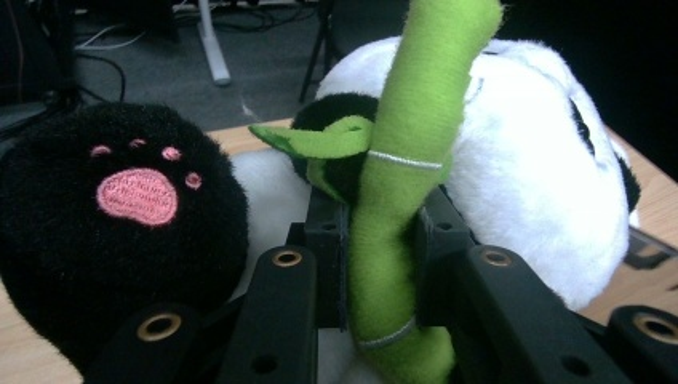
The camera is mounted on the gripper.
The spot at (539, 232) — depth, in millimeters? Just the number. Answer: 100
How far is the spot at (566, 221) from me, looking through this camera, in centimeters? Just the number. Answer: 10.1
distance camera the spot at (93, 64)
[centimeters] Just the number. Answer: 147.6
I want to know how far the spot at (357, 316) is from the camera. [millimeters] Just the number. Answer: 84
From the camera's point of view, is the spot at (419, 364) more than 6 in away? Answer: no
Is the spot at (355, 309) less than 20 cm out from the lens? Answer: yes
